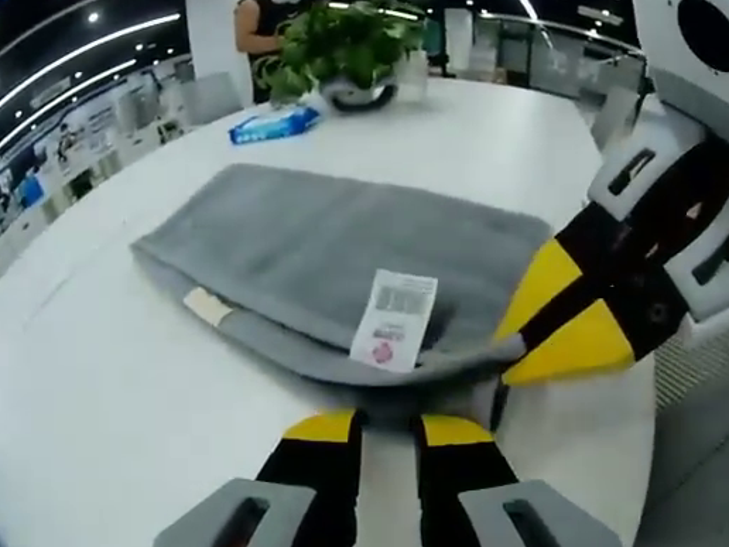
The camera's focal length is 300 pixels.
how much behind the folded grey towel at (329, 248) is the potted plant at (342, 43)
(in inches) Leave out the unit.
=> 10.8
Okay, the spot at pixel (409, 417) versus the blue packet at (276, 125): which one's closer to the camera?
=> spot at pixel (409, 417)
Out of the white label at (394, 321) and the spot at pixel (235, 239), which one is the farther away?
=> spot at pixel (235, 239)
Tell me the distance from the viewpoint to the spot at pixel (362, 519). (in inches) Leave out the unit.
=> 3.5
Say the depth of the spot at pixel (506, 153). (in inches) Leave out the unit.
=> 14.7
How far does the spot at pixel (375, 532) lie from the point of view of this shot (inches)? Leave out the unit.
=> 3.3
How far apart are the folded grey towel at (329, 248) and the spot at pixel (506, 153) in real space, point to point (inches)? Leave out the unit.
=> 12.8
